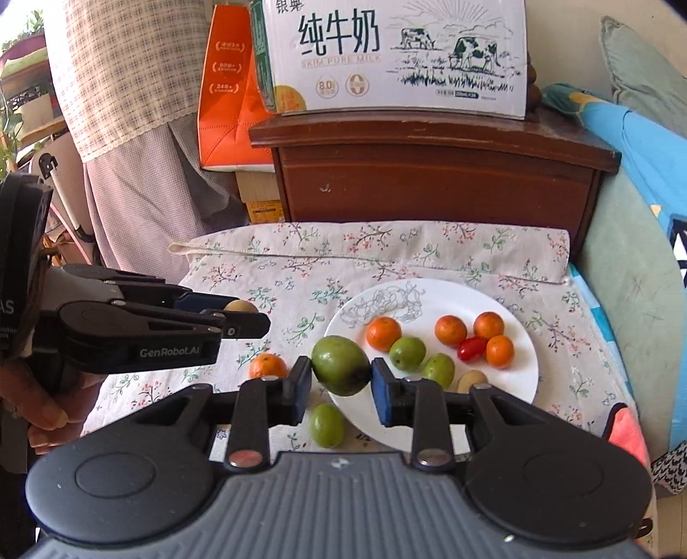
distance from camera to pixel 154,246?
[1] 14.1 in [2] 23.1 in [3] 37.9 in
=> [2] 23.1 in
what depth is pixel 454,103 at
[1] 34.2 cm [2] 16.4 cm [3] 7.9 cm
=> [1] 34.2 cm
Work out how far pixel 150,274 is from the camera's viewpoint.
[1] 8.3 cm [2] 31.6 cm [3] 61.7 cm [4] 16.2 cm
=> [3] 61.7 cm
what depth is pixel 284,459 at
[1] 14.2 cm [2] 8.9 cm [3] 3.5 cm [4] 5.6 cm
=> [4] 5.6 cm
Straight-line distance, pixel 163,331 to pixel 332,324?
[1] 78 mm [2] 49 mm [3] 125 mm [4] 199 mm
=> [4] 199 mm
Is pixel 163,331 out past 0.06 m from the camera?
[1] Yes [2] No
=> [1] Yes
